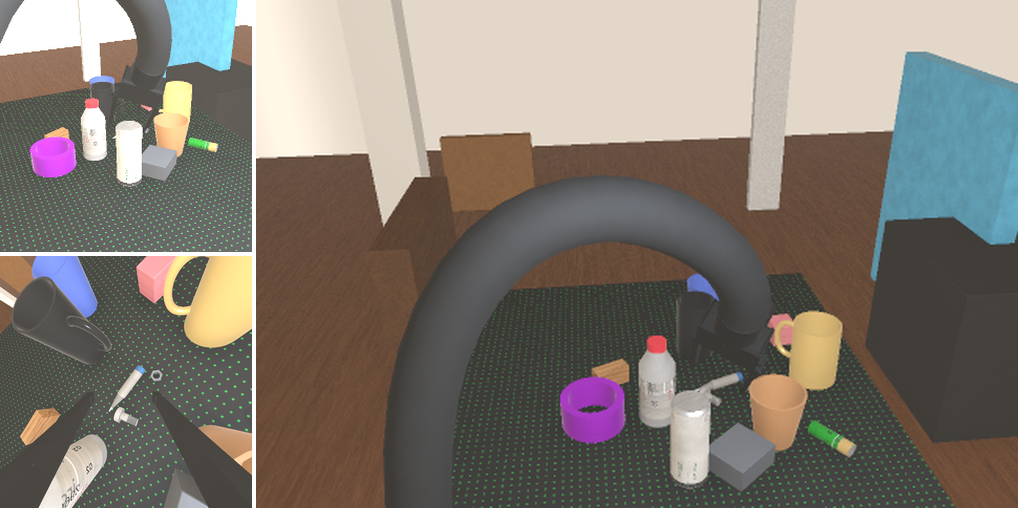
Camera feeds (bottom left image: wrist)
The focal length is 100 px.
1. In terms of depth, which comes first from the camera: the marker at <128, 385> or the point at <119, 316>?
the marker at <128, 385>
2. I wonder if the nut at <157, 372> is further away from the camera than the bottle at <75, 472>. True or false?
true
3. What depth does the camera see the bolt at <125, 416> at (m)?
0.149 m
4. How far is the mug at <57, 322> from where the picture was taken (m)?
0.104 m
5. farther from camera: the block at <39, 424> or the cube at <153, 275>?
the block
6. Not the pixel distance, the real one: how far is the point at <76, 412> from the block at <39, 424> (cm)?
14.4 cm
